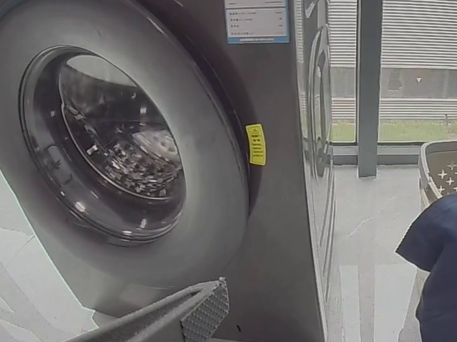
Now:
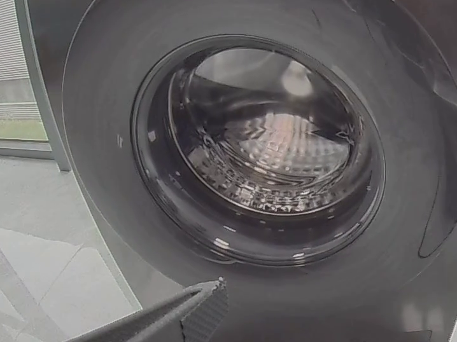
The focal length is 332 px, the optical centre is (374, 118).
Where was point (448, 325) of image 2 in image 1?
[311, 317]
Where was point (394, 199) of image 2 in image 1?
[195, 183]
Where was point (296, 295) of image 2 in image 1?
[151, 269]
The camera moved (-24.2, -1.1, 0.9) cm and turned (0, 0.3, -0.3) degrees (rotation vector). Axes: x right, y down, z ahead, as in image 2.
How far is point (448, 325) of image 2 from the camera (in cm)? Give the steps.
In image 1: (311, 317)
Lens distortion: too large to triangulate
Estimated depth ≈ 52.1 cm
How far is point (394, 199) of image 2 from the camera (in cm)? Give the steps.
In image 1: (195, 183)
Lens distortion: too large to triangulate
Estimated depth ≈ 36.0 cm
